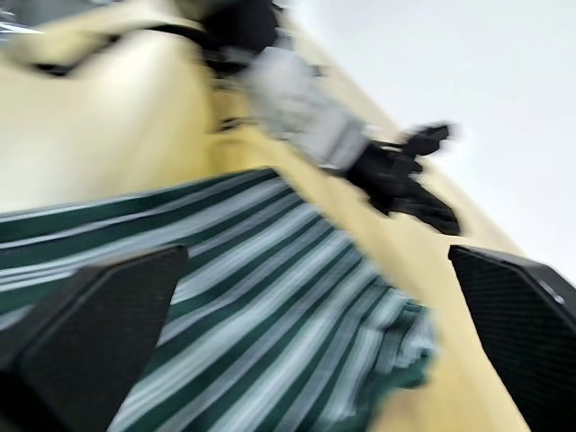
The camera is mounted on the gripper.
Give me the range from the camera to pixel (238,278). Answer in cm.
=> 21.6 cm
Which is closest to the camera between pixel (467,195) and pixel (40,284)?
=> Pixel (40,284)
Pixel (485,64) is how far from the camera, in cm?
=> 59.9 cm
